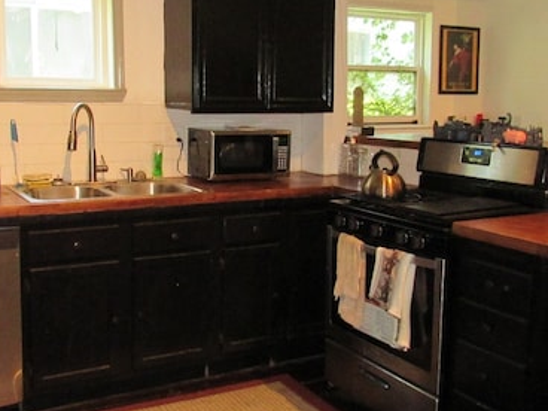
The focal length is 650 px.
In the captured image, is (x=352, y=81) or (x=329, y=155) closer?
(x=329, y=155)

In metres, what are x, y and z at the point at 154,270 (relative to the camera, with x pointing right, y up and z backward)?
(-0.58, -0.31, -3.19)

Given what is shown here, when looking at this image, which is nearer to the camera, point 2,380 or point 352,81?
point 2,380

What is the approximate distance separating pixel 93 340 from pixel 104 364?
0.45 ft

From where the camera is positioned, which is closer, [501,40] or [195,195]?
[195,195]

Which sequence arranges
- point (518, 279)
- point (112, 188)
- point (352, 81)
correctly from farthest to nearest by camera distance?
point (352, 81)
point (112, 188)
point (518, 279)

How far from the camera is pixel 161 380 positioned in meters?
3.35

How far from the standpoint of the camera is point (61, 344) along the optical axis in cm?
303

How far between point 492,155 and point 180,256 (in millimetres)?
1568

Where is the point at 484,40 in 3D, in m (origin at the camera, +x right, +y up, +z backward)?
(1.84, 1.44, -5.70)

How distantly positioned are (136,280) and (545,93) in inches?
148

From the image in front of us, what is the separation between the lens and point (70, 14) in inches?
144

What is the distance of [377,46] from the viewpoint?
5311 mm

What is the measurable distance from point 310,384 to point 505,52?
359cm

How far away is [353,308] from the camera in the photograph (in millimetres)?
3016

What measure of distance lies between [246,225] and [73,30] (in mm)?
1521

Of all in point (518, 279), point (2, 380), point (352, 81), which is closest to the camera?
point (518, 279)

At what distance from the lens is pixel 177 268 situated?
3.25 m

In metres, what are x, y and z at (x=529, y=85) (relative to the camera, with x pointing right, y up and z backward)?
(2.10, 0.99, -5.39)

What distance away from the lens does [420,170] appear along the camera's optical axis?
3465 mm

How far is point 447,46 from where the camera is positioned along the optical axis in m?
5.52

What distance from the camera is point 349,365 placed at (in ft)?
10.4

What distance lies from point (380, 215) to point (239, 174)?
3.43 ft
